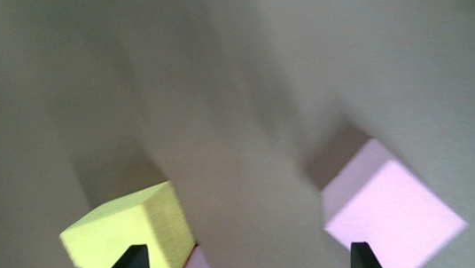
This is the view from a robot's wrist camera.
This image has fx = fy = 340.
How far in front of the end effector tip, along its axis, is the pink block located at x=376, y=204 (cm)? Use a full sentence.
The forward distance from the fingertips along the tool axis to the pink block located at x=376, y=204 is 4.2 cm.

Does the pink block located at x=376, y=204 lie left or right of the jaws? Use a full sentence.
In the photo, the pink block located at x=376, y=204 is found to the right of the gripper.

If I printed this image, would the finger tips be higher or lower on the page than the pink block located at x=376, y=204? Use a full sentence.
The finger tips are lower in the image.

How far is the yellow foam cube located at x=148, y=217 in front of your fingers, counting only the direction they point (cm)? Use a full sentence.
Ignoring sideways offset, the yellow foam cube located at x=148, y=217 is ahead of the fingertips along the gripper's pointing direction by 6.3 cm.

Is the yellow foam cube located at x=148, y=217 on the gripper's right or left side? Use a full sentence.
Aligning the TCP with the yellow foam cube located at x=148, y=217 requires a shift to the left.

